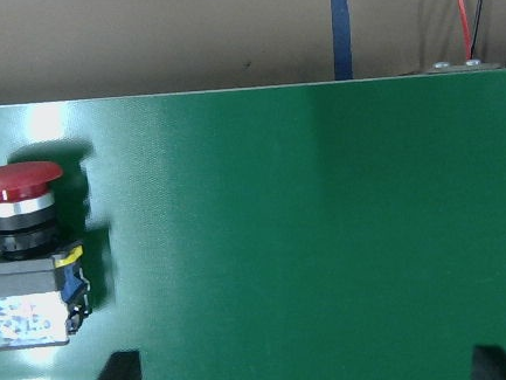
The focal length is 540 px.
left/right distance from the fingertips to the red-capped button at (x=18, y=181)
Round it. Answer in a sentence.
Lining my fingers up with the red-capped button at (x=18, y=181) takes a sideways move of 12 centimetres to the left.

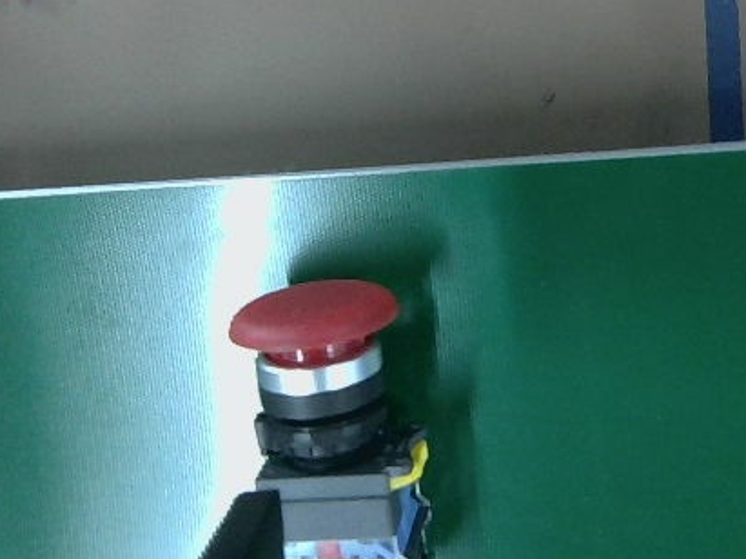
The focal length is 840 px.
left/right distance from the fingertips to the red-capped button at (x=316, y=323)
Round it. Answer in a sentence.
Lining my fingers up with the red-capped button at (x=316, y=323) takes a sideways move of 5 centimetres to the left.

